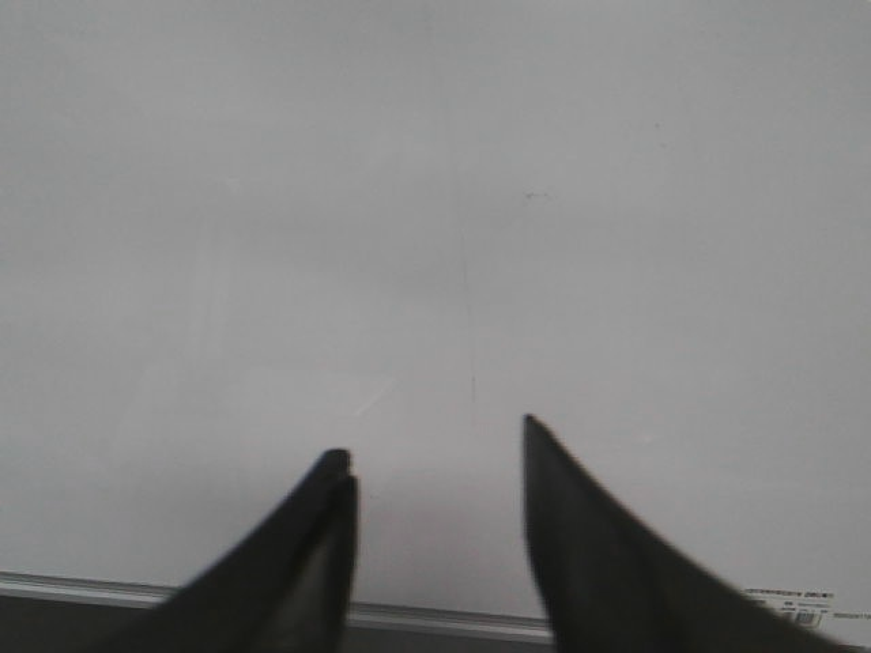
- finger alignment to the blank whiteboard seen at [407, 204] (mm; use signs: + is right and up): (-15, 13)
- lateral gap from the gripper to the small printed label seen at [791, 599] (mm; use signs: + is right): 193
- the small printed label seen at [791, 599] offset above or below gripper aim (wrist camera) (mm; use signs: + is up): -208
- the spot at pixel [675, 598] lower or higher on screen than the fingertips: lower
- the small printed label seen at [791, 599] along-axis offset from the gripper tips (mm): 196
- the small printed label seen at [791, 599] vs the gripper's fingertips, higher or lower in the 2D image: lower
